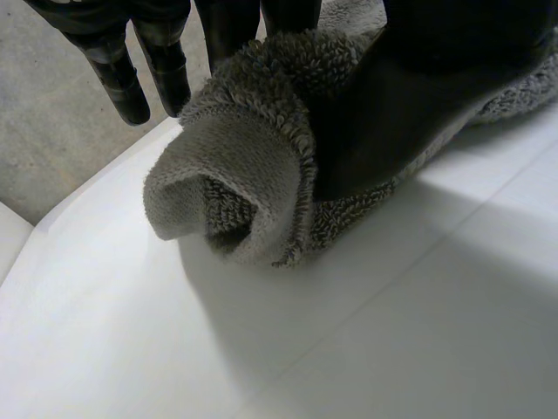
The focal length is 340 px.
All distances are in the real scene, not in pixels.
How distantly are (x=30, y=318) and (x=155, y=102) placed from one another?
396 mm

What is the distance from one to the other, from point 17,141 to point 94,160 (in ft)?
0.338

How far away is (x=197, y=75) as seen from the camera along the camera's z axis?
55.9 centimetres

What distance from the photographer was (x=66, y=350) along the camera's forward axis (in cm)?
19.5

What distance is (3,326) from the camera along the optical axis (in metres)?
0.267

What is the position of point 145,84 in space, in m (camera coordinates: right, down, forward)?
(-0.212, -0.201, 0.535)

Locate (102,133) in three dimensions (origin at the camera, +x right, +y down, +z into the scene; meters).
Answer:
(-0.280, -0.125, 0.537)

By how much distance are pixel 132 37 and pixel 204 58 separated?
110mm

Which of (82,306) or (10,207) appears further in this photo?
(10,207)

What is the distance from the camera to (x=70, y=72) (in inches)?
19.43

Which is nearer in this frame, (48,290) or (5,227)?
(48,290)

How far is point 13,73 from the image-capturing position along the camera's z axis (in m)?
0.470

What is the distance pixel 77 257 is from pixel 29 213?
34.5 centimetres

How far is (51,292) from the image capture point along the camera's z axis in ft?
0.853

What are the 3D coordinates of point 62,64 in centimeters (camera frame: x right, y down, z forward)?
(-31.2, -21.3, 48.6)

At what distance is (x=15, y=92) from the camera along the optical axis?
0.477 m

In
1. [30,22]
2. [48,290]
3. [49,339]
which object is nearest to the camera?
[49,339]

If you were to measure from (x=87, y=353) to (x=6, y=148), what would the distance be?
0.465 metres

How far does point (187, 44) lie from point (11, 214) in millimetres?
367

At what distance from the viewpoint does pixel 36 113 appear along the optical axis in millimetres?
495

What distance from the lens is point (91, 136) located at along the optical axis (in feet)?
1.748

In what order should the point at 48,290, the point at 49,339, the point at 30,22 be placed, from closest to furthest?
the point at 49,339
the point at 48,290
the point at 30,22

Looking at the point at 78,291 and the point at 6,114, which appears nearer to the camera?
the point at 78,291
